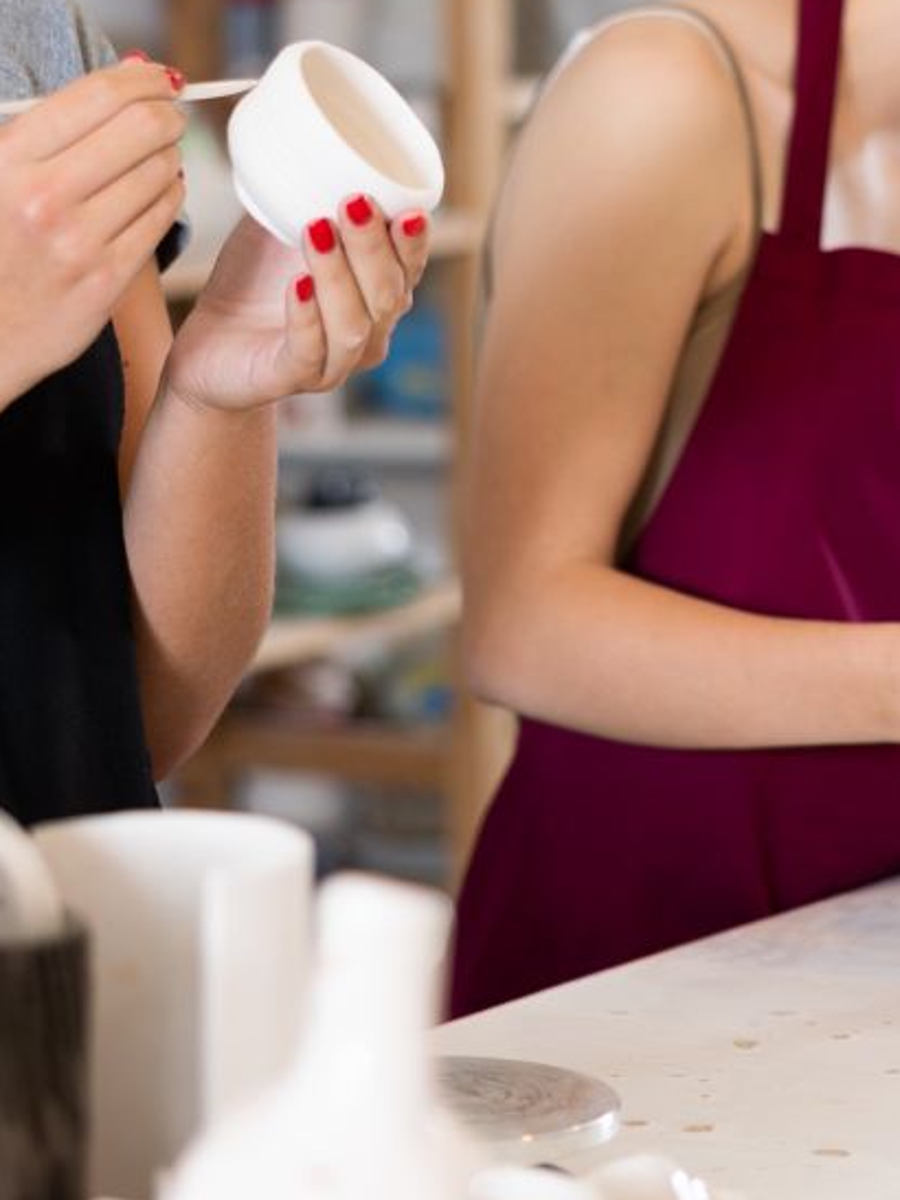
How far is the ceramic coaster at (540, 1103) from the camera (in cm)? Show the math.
Opposite edges: (443, 1099), (620, 1119)
Real span ≈ 6.3 cm
Span in the image = √((620 − 443)² + (1119 − 1099)²) = 178 px
Focal length ≈ 5780 px
Distance from the camera = focal length × real span / span in the image = 5780 × 6.3 / 178 = 204.6 cm
